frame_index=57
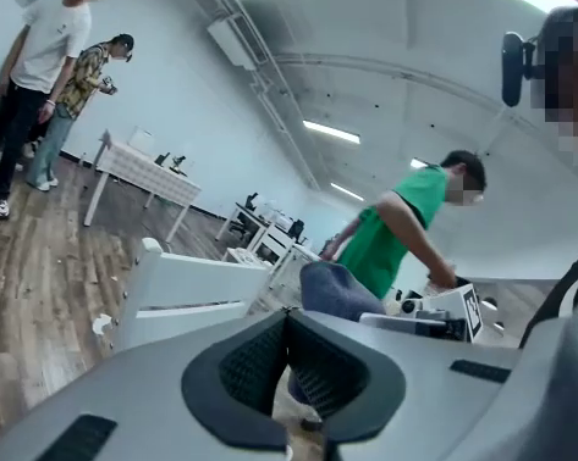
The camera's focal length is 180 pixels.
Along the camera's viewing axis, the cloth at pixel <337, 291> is 0.2 m out.
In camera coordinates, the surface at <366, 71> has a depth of 1.9 m.
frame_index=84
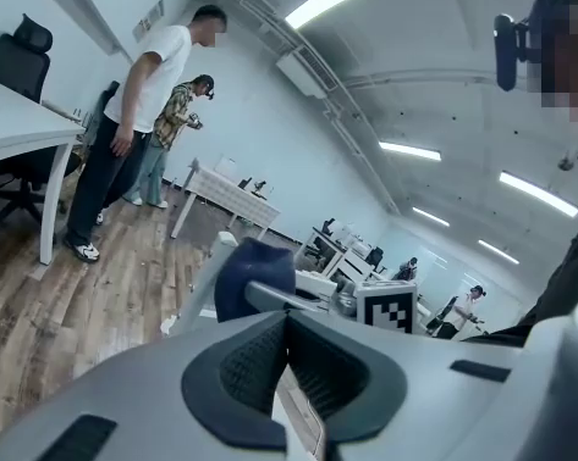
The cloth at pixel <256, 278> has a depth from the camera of 0.2 m.
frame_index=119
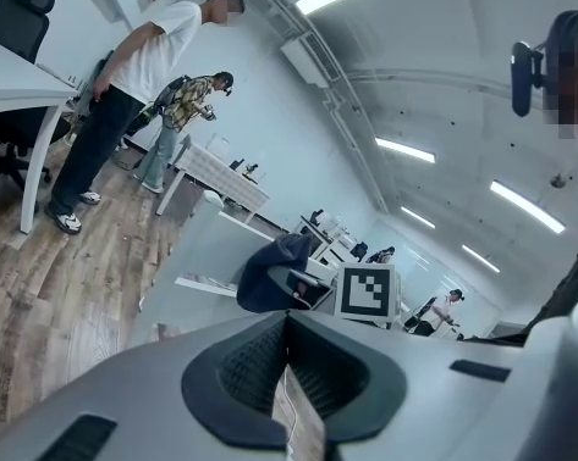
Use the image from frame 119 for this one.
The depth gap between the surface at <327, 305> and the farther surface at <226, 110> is 2.5 m.
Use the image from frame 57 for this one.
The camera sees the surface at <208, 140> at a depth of 3.2 m.
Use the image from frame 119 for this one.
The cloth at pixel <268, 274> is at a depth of 0.3 m.
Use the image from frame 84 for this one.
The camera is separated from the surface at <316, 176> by 4.2 m.
